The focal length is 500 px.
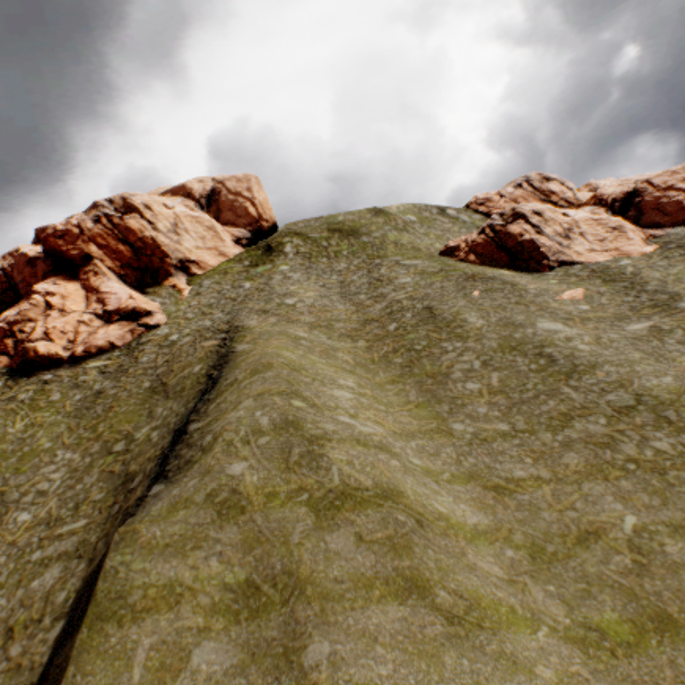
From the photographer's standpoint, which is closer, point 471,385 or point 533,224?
point 471,385

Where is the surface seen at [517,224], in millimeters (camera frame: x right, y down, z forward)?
(16058, -10834, 44820)

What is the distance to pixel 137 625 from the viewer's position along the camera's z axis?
14.1m

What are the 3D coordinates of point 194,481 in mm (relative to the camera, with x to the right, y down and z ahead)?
(-5343, 5029, 18966)

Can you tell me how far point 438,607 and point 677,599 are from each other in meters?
7.04

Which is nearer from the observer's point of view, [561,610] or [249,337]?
[561,610]

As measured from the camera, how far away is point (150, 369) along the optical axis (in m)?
39.4

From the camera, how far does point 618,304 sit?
32289mm

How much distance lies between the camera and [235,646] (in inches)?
521

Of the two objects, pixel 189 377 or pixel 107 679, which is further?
pixel 189 377

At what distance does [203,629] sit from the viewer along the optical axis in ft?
44.9

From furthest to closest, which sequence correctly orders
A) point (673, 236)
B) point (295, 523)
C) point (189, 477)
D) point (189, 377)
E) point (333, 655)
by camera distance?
point (673, 236) → point (189, 377) → point (189, 477) → point (295, 523) → point (333, 655)

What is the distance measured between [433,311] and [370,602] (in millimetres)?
24829

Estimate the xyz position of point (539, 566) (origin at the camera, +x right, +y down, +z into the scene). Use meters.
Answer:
(6.23, 7.03, 15.74)

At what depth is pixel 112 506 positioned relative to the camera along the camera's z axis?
2601 centimetres

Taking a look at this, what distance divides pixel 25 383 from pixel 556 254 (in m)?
44.7

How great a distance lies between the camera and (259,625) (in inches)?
542

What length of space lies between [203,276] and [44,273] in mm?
14665

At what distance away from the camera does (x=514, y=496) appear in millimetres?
18848

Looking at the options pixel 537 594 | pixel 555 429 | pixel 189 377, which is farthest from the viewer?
pixel 189 377

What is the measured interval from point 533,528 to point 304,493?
7963 mm

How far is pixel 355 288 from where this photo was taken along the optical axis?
45.7 meters

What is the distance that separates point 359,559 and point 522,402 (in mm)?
12987
